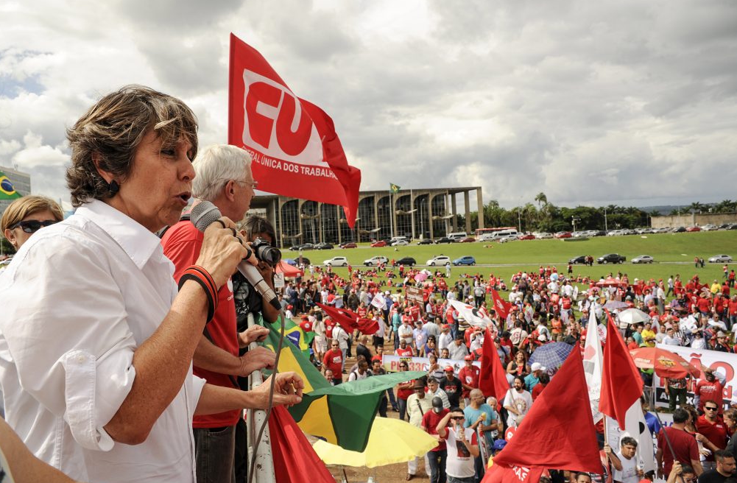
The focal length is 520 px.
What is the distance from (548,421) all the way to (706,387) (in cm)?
574

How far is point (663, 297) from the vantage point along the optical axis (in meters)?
26.3

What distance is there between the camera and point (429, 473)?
28.7 ft

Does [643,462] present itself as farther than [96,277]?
Yes

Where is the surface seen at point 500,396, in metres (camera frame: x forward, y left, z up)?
(8.58, -2.17, -2.55)

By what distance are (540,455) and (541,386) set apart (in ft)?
12.1

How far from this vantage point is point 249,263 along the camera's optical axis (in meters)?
1.82

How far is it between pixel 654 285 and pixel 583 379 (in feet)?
86.4

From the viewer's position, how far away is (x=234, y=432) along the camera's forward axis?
224cm

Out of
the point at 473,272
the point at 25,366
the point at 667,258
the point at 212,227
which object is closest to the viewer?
the point at 25,366

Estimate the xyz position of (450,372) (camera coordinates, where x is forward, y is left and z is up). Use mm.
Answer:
(10578, -1672, -2650)

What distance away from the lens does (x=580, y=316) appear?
26.8m

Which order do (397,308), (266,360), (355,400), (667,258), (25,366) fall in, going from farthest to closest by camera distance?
1. (667,258)
2. (397,308)
3. (355,400)
4. (266,360)
5. (25,366)

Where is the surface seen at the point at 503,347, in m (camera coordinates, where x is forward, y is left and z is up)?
(14.21, -3.69, -2.90)

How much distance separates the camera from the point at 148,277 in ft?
4.40

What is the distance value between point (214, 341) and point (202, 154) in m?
0.92

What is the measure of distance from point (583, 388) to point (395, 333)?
1546 centimetres

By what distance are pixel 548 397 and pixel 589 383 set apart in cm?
438

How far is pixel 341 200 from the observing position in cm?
648

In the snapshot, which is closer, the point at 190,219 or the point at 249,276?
the point at 249,276

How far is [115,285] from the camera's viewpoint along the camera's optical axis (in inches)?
45.8

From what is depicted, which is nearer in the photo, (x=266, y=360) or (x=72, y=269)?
(x=72, y=269)

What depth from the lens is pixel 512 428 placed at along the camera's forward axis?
7.70 meters
